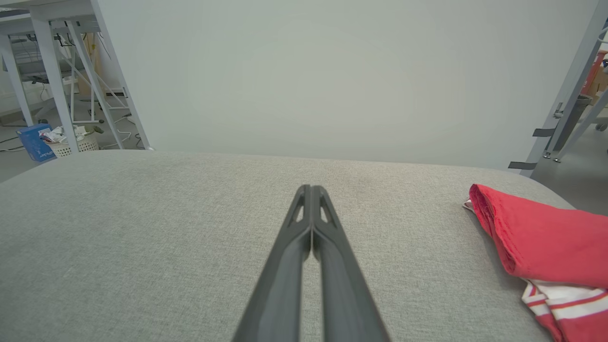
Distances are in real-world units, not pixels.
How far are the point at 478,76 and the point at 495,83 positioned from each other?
0.043m

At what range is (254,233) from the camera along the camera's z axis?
287 mm

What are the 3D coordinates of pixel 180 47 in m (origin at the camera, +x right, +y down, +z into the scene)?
(-0.336, -0.342, 0.639)

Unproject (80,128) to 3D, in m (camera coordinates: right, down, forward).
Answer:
(-1.371, -0.264, 1.402)

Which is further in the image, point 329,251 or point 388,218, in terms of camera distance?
point 388,218

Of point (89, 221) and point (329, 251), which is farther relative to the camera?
point (89, 221)

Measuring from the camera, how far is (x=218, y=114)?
0.721 m

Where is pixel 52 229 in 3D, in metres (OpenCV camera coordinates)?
(-0.340, 0.081, 0.305)

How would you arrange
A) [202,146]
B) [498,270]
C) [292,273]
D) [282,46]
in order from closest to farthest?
1. [292,273]
2. [498,270]
3. [282,46]
4. [202,146]

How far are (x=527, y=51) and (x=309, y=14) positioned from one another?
0.474m

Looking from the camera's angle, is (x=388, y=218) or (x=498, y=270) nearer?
(x=498, y=270)

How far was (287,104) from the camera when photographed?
2.134ft

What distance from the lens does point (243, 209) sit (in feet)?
1.073

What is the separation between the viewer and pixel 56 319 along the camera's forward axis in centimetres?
20.6

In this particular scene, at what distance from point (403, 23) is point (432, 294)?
52.3 cm

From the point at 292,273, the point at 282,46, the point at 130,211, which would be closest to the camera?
the point at 292,273

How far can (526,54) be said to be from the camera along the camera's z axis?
46.7cm

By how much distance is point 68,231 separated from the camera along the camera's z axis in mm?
301

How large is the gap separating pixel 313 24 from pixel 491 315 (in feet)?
1.941

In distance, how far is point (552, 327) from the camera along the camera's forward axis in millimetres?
179

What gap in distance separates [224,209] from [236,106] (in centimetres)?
44.7

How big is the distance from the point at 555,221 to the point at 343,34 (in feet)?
1.650

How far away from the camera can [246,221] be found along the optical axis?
306mm
